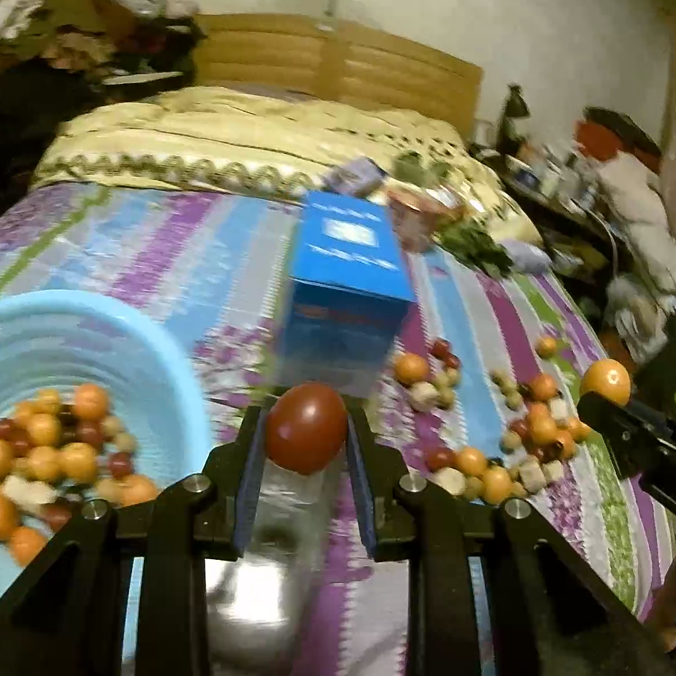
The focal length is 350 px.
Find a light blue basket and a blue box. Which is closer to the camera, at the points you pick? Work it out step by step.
Light blue basket: pixel (20, 344), depth ≈ 27.3 cm
Blue box: pixel (350, 296), depth ≈ 21.5 cm
Depths: 21.5 < 27.3
Closer: blue box
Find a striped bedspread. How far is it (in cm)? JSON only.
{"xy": [199, 260], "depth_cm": 52.9}
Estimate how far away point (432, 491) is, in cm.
7.4
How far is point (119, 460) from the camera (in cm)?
26.4
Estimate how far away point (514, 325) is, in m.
0.547
